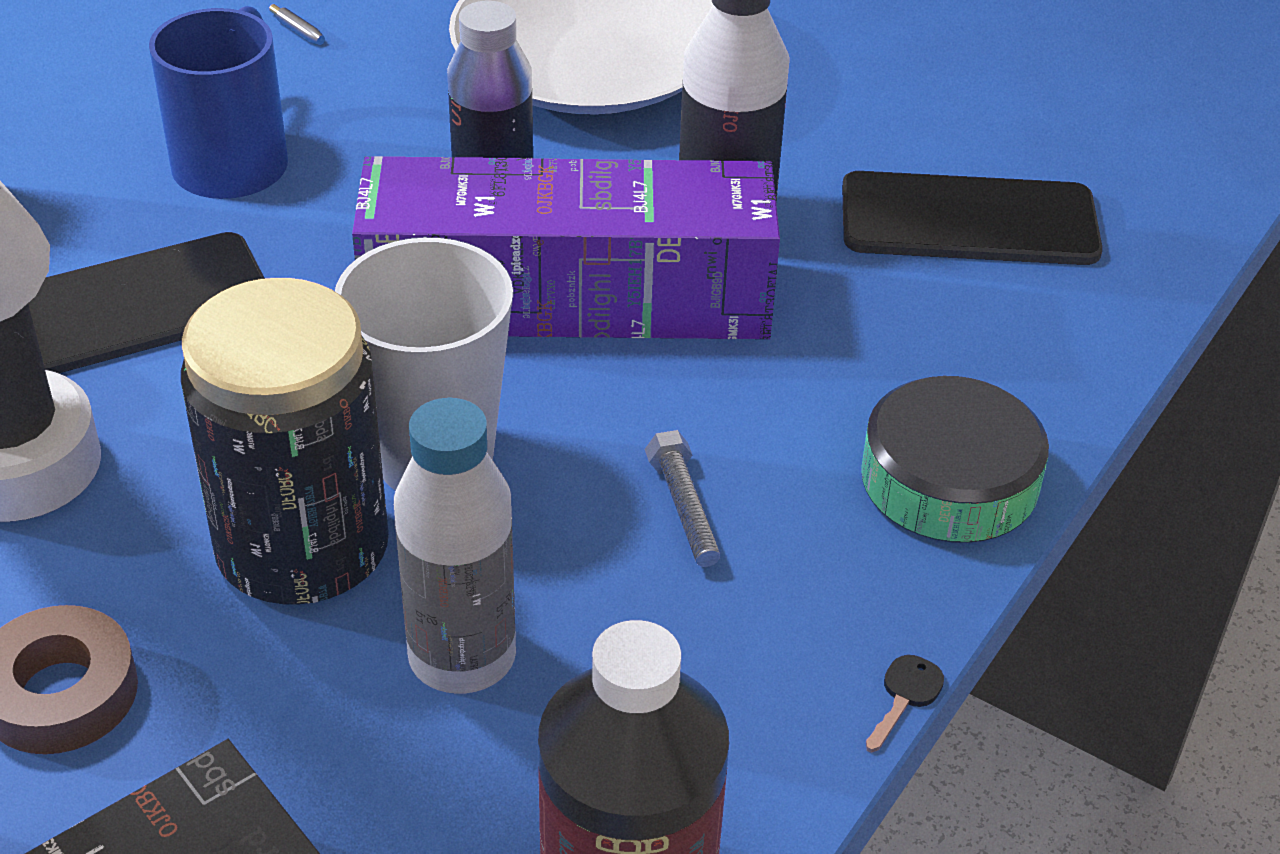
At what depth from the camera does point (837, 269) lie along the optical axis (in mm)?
1034

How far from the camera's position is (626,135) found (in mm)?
1119

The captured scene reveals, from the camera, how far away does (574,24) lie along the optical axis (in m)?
1.197

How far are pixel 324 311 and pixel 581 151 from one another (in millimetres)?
343

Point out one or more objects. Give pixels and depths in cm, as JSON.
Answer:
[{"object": "mug", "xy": [220, 107], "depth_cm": 102.5}, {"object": "jar", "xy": [286, 439], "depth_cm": 77.6}]

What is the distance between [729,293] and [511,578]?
0.781 ft

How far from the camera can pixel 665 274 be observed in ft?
3.147

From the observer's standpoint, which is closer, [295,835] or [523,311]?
[295,835]

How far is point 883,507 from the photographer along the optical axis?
89.5cm

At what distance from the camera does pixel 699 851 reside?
687 millimetres

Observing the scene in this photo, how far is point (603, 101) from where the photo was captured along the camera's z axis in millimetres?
1137

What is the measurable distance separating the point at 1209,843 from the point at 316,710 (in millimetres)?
1269

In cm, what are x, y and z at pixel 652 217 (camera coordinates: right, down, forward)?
(0.6, -10.5, 95.3)

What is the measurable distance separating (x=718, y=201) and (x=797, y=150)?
16.4 centimetres

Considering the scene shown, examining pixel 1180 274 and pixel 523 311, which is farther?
pixel 1180 274

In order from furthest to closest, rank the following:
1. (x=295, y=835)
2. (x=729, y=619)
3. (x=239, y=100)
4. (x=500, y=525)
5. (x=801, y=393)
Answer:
(x=239, y=100), (x=801, y=393), (x=729, y=619), (x=500, y=525), (x=295, y=835)

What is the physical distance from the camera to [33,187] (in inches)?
42.09

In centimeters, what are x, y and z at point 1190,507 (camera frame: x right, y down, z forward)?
(47.6, 7.0, 165.1)
